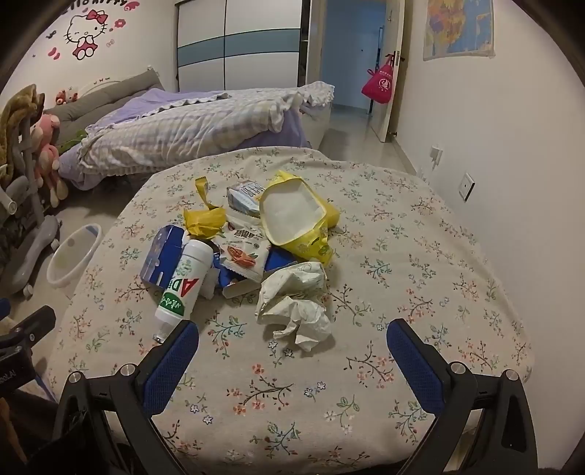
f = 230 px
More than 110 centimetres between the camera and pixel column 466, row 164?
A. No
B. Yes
A

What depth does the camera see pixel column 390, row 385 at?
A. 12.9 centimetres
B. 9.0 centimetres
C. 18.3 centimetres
C

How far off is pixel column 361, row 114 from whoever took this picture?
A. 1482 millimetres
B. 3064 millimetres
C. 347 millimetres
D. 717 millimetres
B

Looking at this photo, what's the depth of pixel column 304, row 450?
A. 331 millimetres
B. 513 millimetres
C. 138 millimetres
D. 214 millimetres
C

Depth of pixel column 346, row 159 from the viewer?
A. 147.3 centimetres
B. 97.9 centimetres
A

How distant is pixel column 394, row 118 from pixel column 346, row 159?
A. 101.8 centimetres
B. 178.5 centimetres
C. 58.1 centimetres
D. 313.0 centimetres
A

